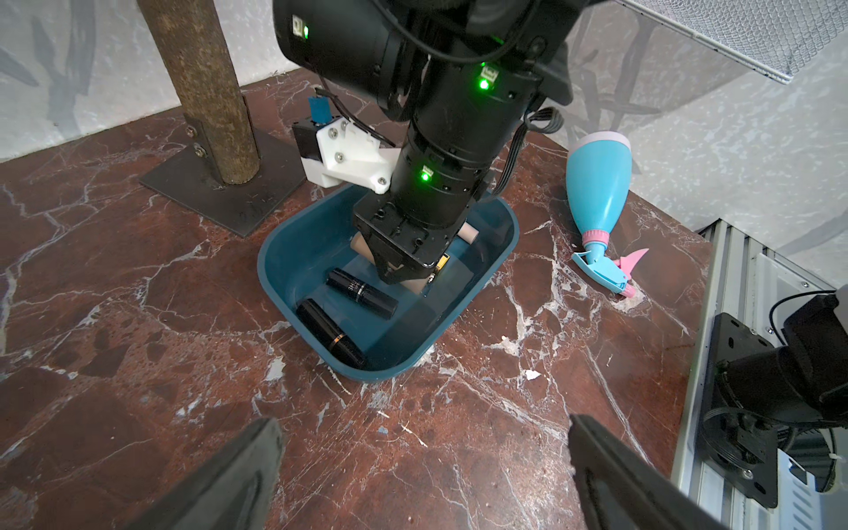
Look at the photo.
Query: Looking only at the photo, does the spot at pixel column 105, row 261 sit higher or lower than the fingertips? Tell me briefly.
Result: In the photo, the spot at pixel column 105, row 261 appears higher than the fingertips.
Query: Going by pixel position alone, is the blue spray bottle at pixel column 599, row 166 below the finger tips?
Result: No.
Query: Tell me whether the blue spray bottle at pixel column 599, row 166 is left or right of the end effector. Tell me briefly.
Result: Going by the photo, right.
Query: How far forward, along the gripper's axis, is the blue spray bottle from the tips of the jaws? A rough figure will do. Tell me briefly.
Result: 14 in in the pointing direction.
